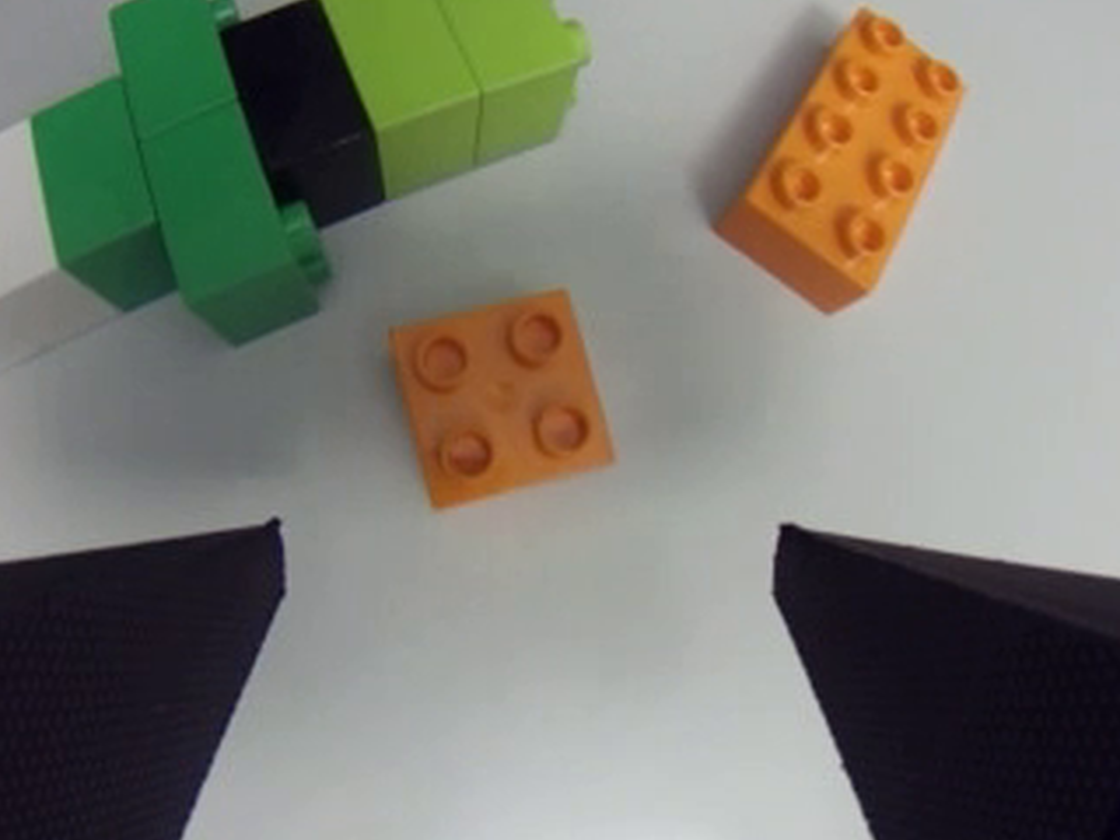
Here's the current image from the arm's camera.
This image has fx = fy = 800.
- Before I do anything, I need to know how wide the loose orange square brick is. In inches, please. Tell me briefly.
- About 1.2 in across.
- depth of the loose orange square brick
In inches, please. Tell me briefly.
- Roughly 5.1 in from the viewpoint.
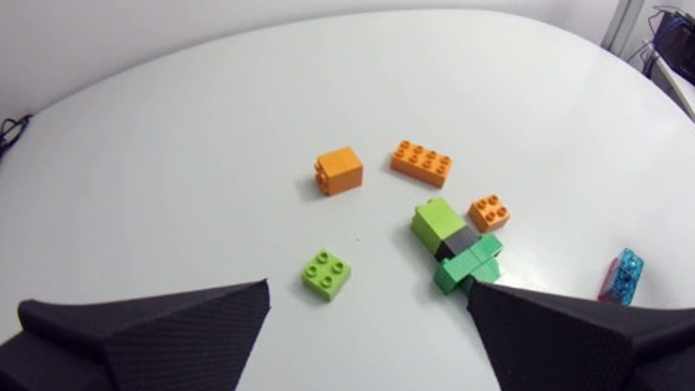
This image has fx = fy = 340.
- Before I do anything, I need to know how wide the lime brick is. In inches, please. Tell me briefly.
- About 1.3 in across.
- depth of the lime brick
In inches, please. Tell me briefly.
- Roughly 10.8 in from the viewpoint.
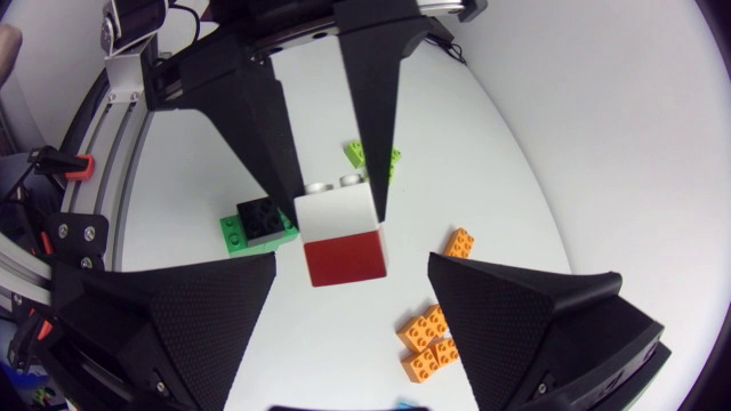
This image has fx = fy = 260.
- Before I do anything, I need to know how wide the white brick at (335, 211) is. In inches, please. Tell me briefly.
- About 0.7 in across.
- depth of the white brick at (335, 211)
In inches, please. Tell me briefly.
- Roughly 4.0 in from the viewpoint.
